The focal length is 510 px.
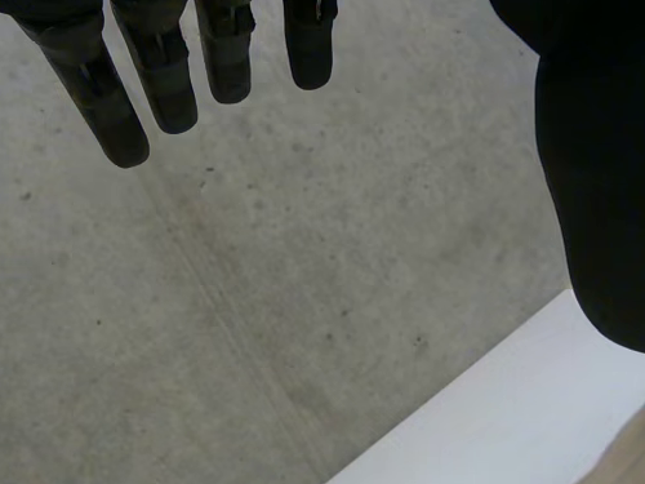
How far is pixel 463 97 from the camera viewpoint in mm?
853

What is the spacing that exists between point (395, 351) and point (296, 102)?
15.15 inches

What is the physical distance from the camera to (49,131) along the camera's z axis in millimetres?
625

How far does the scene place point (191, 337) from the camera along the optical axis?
0.619m

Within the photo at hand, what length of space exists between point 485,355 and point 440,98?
16.35 inches

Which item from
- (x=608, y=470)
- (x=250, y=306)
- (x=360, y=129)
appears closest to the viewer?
(x=608, y=470)

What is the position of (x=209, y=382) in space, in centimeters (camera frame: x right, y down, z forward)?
(-13.9, 17.3, 61.3)

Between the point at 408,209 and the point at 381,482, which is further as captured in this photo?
the point at 408,209

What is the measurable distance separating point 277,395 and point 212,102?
40.3cm

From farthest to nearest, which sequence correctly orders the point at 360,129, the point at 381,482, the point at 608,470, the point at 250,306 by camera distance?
the point at 360,129 → the point at 250,306 → the point at 381,482 → the point at 608,470

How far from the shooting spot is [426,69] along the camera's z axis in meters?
0.841

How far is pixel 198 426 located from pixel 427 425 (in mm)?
281

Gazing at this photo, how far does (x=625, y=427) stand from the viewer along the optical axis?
14.87 inches

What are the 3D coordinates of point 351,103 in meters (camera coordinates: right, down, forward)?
(0.044, -0.207, 0.777)

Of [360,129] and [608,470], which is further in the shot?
[360,129]

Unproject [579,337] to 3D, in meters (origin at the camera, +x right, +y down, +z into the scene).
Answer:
(0.310, 0.115, 0.601)

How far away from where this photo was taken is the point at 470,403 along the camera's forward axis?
23.79 inches

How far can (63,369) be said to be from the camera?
56.5cm

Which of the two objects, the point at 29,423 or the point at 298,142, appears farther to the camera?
the point at 298,142

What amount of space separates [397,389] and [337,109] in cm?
41.7

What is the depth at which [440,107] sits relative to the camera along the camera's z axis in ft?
2.728

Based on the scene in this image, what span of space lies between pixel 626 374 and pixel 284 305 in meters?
0.394

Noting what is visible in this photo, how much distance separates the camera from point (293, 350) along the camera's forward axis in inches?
25.84
